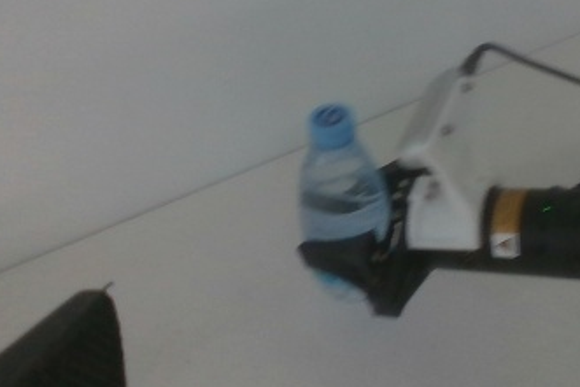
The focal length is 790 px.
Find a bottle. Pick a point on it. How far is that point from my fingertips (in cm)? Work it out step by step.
Where the fingertips would meet: at (366, 341), depth ≈ 11.9 cm
Bottle: at (346, 198), depth ≈ 50.9 cm
Forward = object depth - fingertip depth = 50.9 - 11.9 = 39.0 cm
Right of the fingertips ≈ 0.0 cm
Down from the fingertips ≈ 1.0 cm
Total distance = √(forward² + right² + down²) = √(39.0² + 0.0² + 1.0²) = 39.0 cm
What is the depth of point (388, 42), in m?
0.80
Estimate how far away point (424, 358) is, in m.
0.60
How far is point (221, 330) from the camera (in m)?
0.64
